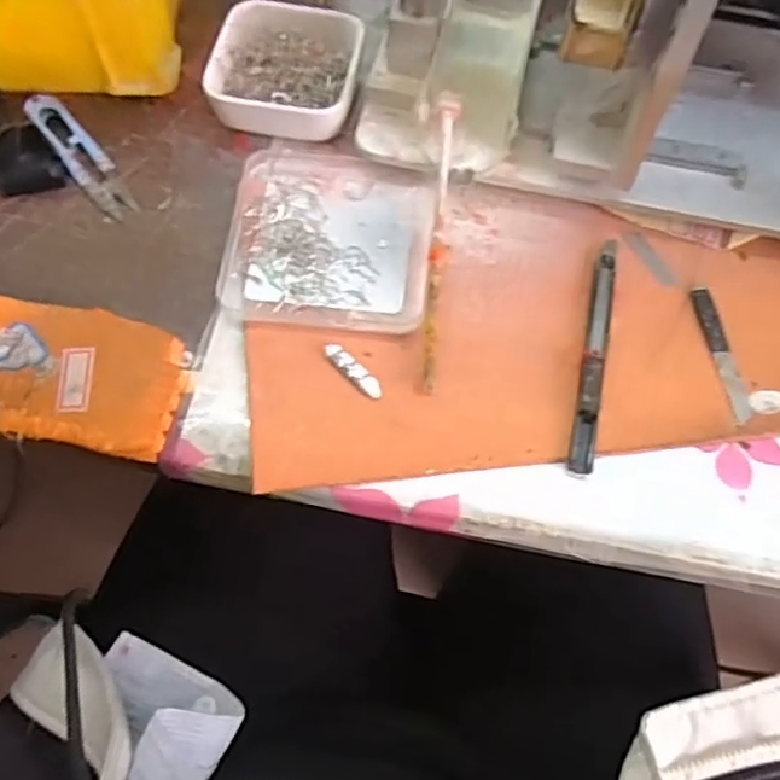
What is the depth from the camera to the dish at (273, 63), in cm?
42.6
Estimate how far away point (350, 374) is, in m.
0.363
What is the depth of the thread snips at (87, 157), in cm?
41.5
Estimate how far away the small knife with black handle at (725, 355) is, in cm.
37.8
